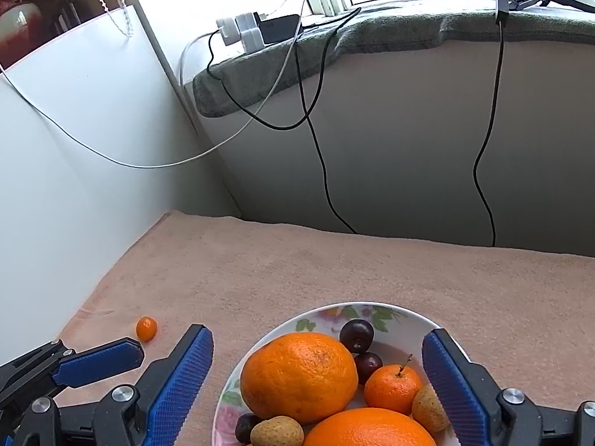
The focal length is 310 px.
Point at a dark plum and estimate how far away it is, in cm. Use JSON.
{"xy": [357, 333], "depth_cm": 20.4}
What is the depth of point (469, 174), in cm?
34.9
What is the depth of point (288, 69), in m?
0.369
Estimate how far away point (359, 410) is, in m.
0.151
